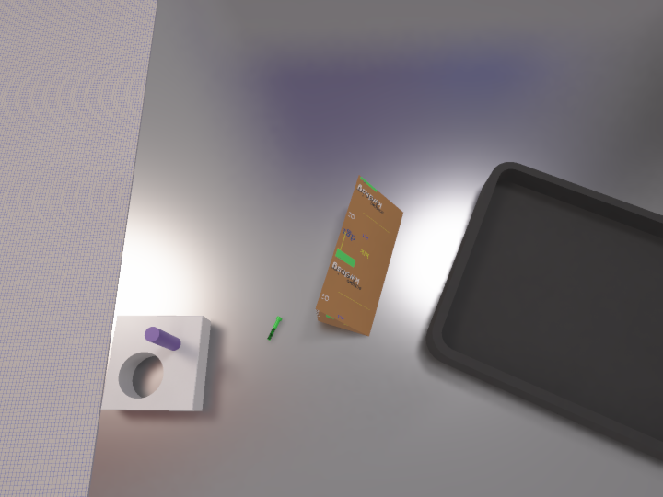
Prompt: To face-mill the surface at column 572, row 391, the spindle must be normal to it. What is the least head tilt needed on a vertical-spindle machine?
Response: 0 deg

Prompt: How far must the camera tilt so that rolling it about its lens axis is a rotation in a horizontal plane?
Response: 20 deg

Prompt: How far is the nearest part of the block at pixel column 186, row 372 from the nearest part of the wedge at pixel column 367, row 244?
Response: 8.2 cm

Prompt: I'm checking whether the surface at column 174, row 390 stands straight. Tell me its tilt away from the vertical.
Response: 90 deg

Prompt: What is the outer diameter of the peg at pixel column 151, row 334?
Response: 0.9 cm

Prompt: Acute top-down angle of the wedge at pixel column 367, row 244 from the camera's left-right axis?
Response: 73 deg

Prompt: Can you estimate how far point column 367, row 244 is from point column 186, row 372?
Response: 15.8 cm

